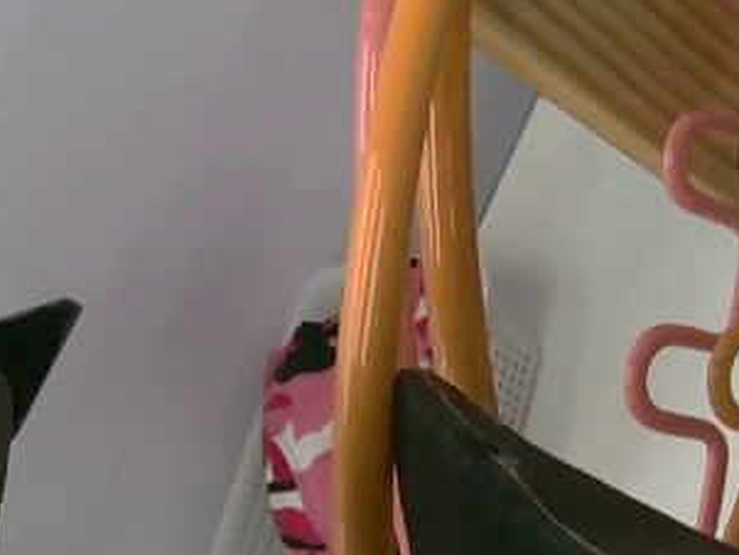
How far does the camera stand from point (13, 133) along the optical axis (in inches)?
30.05

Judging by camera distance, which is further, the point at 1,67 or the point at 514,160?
the point at 514,160

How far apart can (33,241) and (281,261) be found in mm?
241

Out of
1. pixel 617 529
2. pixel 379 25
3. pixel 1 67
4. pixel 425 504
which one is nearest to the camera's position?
pixel 617 529

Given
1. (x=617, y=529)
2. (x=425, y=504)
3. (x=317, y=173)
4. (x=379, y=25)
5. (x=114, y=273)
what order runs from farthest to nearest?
(x=317, y=173) → (x=114, y=273) → (x=379, y=25) → (x=425, y=504) → (x=617, y=529)

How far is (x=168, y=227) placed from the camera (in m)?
0.855

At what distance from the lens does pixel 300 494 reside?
813 millimetres

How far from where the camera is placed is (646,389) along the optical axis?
675 millimetres

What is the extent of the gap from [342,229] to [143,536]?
0.353 m

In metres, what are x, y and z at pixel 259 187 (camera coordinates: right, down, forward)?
(-0.104, -0.084, 0.895)

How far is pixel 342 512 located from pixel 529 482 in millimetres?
51

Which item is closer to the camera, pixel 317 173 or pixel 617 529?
pixel 617 529

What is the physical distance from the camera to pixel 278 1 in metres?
0.866

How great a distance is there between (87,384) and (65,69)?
0.279m

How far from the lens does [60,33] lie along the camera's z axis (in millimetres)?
767

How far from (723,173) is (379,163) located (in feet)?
0.388

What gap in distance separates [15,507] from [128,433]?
12.0 cm

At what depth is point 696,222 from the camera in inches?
28.97

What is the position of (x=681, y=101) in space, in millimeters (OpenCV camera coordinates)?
(69, -39, 226)

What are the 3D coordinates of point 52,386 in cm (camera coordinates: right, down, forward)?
(-28.1, 9.7, 82.7)

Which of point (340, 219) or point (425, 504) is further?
point (340, 219)

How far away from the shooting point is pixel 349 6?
904mm

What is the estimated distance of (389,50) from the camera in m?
0.151
